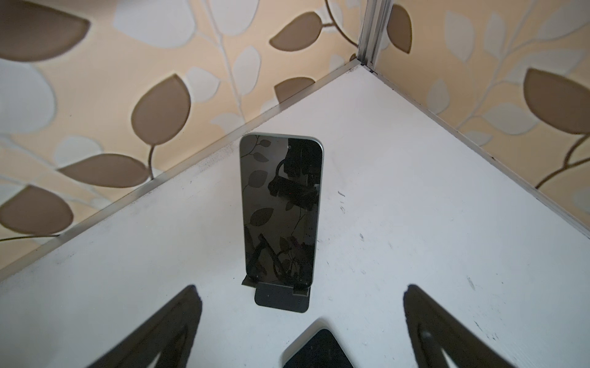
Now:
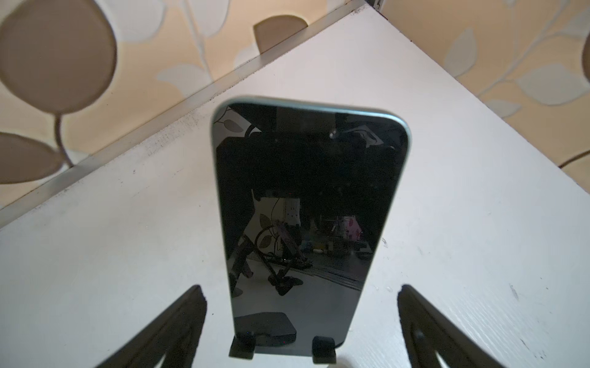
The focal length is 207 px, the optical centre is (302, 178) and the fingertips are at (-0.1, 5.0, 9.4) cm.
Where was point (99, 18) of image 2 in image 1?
[184, 91]
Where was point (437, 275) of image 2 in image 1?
[403, 265]
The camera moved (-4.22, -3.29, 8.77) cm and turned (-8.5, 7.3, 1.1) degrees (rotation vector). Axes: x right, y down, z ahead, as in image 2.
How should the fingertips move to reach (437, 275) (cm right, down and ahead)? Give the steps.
Match in image 1: (403, 265)
Lens distortion: small
With the camera's turn undone = (403, 265) rotated by (8.5, -7.3, -1.1) degrees = (369, 226)
Disparity in x = 369 - 437 = -68 px
Pixels from centre = 369 - 302 = 67 px
Depth = (focal length · move right - pixels from centre · move ahead) / disparity = (207 · (-4.22) - 67 · 8.77) / (-68) = (-873.54 - 587.59) / (-68) = -1461.13 / (-68) = 21.5 cm
Right of the camera ≈ 14.0 cm
Down from the camera ≈ 9.5 cm
Offset = (right, down, depth) - fingertips = (14.0, 9.5, 21.5) - (-0.1, 5.0, 9.4) = (14.1, 4.5, 12.1) cm
Would closing now pinch that exact spot? no
